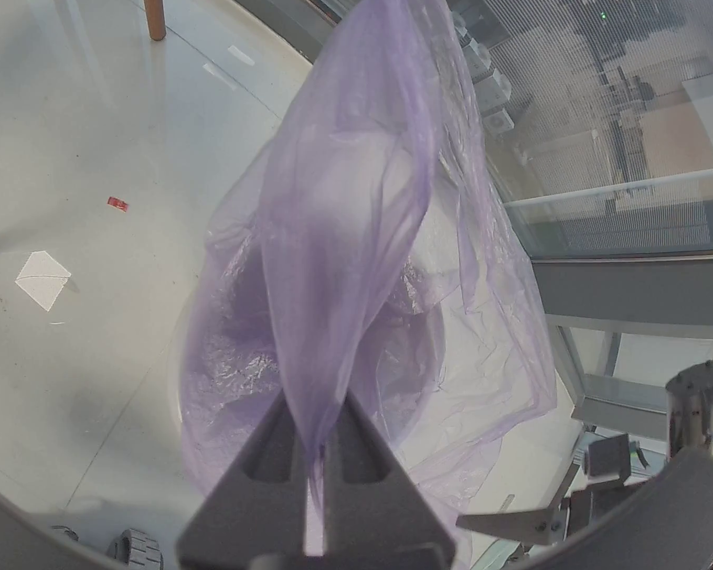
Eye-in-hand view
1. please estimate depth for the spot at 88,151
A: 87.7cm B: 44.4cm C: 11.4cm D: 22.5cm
D: 22.5cm
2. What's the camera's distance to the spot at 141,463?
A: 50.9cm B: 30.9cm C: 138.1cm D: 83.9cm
B: 30.9cm
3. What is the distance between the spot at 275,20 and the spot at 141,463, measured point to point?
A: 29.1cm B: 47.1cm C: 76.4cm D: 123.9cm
C: 76.4cm
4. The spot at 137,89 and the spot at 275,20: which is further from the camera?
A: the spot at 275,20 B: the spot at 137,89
A: the spot at 275,20
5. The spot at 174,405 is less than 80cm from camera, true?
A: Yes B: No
A: Yes
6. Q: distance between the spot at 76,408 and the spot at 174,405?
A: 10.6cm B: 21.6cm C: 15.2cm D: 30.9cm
C: 15.2cm
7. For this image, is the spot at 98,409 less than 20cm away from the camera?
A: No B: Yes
A: No
